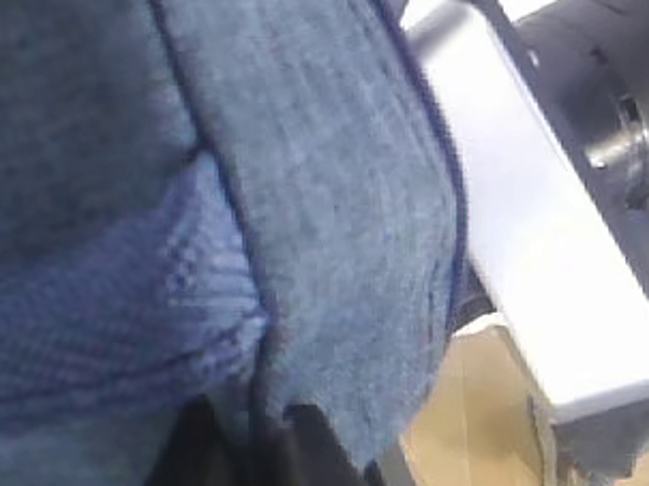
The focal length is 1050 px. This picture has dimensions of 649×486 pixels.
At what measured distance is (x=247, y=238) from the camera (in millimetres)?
104

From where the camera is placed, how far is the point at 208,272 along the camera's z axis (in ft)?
0.329

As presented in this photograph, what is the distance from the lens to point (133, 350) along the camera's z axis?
0.327 ft

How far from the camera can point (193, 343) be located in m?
0.100

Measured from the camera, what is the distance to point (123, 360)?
10.0 cm

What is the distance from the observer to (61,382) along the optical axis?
0.100 metres
